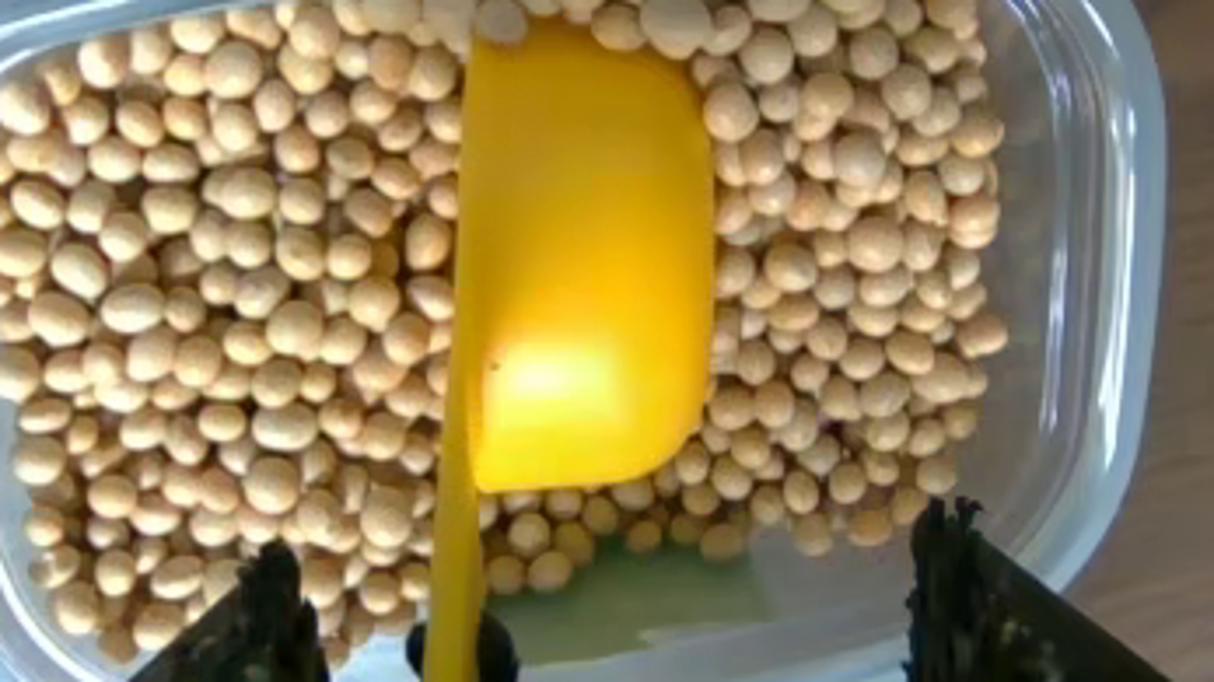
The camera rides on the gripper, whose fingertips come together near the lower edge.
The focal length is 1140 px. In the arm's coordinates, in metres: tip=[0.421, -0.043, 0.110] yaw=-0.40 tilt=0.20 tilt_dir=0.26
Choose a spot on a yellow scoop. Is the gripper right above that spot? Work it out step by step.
Yellow scoop: pixel (586, 176)
Where the gripper would land: (523, 411)
Gap right in the image ≈ 0.009 m
Gap up in the image ≈ 0.028 m
Image right, in the arm's axes = (cos(yaw), sin(yaw)) = (cos(-0.40), sin(-0.40)) = (0.921, -0.389)
Image up, in the arm's axes = (-sin(yaw), cos(yaw)) = (0.389, 0.921)
Move = gap right × image right + gap up × image up = 0.009 × (0.921, -0.389) + 0.028 × (0.389, 0.921) = (0.019, 0.022) m
Goal = tip + move = (0.421, -0.043) + (0.019, 0.022) = (0.440, -0.021) m
Distance to move = √(0.019² + 0.022²) = 0.029 m
Lined up (within 0.02 m)? 0.029 ≥ 0.02, so no
